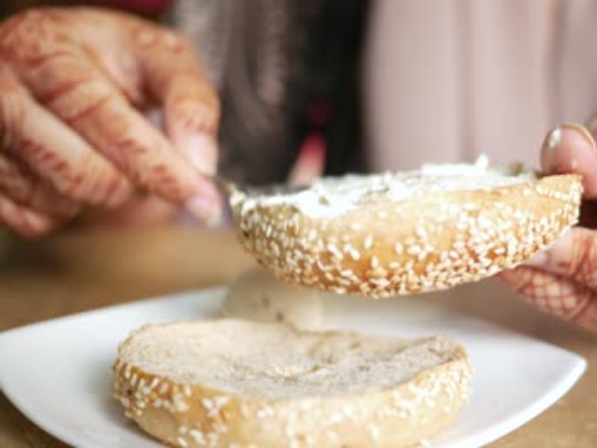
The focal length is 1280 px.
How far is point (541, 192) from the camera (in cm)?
39.9
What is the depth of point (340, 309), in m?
0.485
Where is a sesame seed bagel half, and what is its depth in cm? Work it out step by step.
Pixel: (407, 226)
Edge pixels: (241, 240), (577, 212)
Span in the image = √((577 - 241)² + (240 - 212)²) = 337 px
True span ≈ 10.2 cm
Distance from the camera = focal length · true span / span in the image = 1280 · 10.2 / 337 = 38.7 cm
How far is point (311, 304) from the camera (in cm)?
47.6
